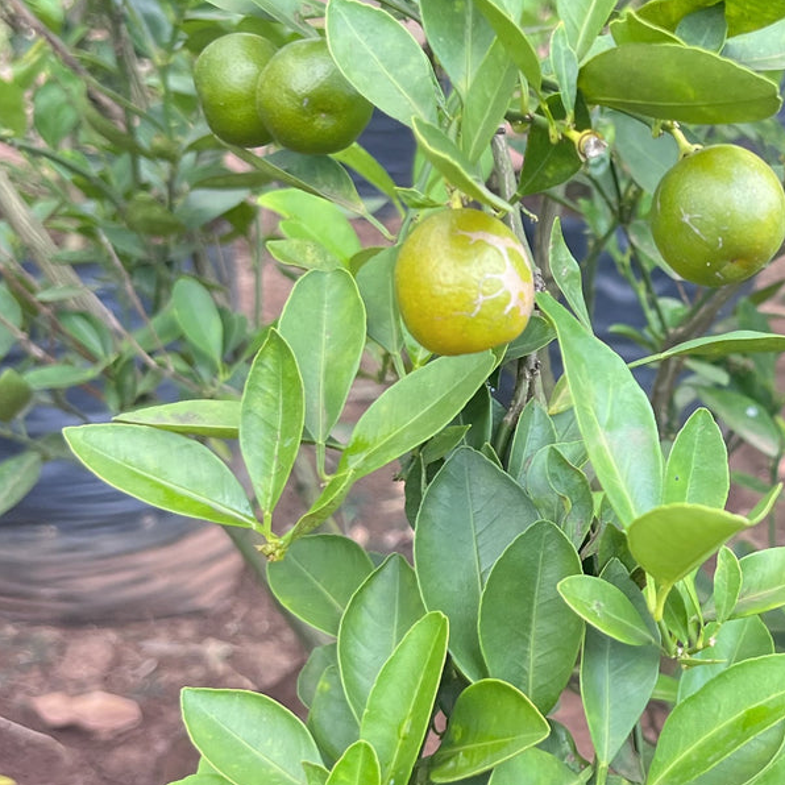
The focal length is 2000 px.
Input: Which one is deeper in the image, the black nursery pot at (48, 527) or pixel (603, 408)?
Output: the black nursery pot at (48, 527)
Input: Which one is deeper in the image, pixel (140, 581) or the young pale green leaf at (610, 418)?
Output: pixel (140, 581)
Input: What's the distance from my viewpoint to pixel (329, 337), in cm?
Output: 58.0cm
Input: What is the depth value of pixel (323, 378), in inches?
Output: 22.8in
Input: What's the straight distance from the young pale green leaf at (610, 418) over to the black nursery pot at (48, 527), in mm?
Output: 1151mm
